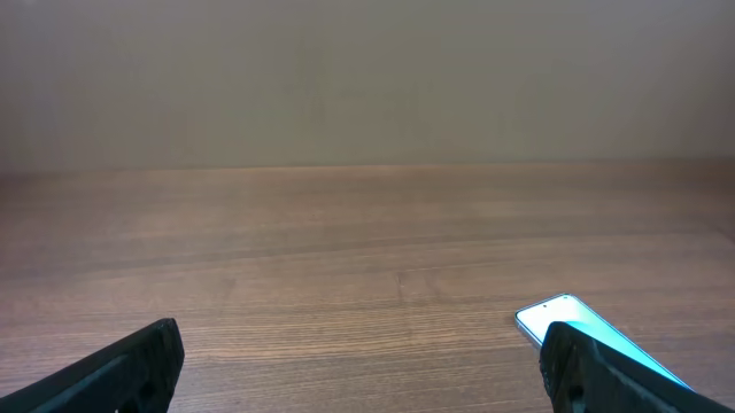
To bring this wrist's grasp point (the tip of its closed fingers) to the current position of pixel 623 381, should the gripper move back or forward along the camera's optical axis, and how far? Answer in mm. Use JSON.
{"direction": "back", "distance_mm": 28}

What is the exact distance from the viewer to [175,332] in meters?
0.092

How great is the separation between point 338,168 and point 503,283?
0.335 meters

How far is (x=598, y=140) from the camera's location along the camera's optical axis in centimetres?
65.3

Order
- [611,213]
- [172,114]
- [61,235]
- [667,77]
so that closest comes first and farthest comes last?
1. [61,235]
2. [611,213]
3. [172,114]
4. [667,77]

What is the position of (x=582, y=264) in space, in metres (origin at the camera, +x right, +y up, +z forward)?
(0.234, -0.062, 0.403)

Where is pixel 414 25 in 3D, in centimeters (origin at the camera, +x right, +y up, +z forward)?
(6.6, 26.1, 53.2)

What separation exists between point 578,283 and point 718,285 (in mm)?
146

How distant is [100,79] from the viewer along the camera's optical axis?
0.527 metres

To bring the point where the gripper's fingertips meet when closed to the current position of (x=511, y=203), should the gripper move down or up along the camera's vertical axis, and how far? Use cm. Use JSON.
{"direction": "up", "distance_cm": 3.9}

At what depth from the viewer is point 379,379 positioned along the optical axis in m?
0.278

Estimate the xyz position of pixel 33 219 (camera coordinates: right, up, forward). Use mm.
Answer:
(-413, -15, 455)

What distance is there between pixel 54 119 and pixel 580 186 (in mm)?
802

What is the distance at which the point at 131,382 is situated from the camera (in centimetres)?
7.4

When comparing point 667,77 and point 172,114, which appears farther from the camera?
point 667,77

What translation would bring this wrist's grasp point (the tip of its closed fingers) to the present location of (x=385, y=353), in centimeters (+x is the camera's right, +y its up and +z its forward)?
(1.5, -8.4, 20.2)

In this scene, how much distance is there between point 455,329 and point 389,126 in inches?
14.63

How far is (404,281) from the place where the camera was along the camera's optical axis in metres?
0.374

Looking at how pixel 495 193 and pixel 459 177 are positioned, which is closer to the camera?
pixel 495 193

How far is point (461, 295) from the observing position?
1.173ft

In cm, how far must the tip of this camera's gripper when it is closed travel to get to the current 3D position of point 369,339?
22.7

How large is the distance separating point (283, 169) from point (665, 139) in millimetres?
681

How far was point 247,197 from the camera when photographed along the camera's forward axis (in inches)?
20.47

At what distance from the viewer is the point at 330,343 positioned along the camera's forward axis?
1.002ft

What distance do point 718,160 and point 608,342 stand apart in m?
0.633

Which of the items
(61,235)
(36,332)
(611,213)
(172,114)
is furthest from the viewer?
(172,114)

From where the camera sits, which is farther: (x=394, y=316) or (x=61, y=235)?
(x=61, y=235)
